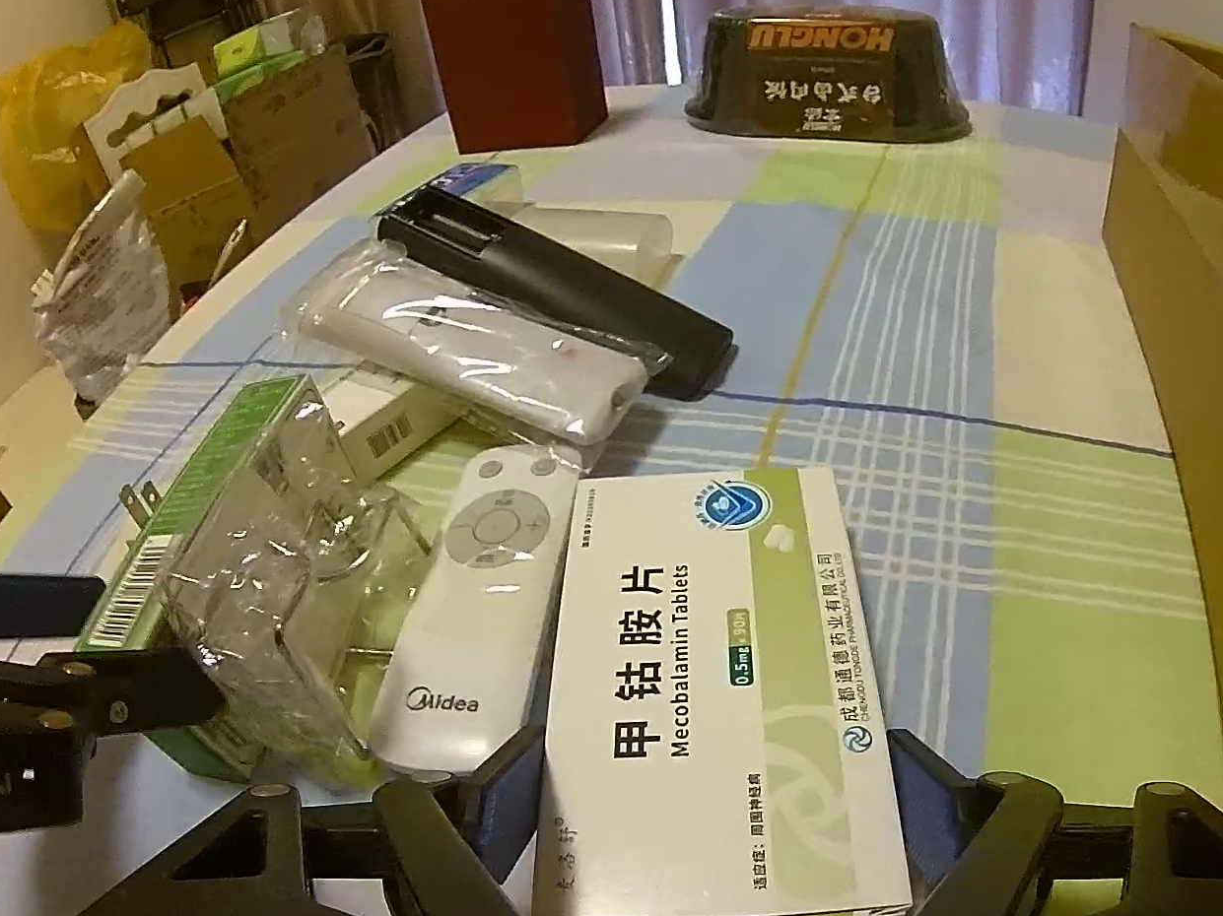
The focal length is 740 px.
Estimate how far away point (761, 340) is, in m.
0.281
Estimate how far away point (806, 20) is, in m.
0.390
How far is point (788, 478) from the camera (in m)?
0.168
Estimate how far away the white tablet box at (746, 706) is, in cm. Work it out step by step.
Real size ≈ 6.1 cm
Edge pixels: (547, 711), (880, 703)
Apparent size = sqrt((880 - 547)^2 + (711 - 703)^2) = 333 px
Distance from the camera = focal length * real size / apparent size = 740 * 6.1 / 333 = 13.6 cm
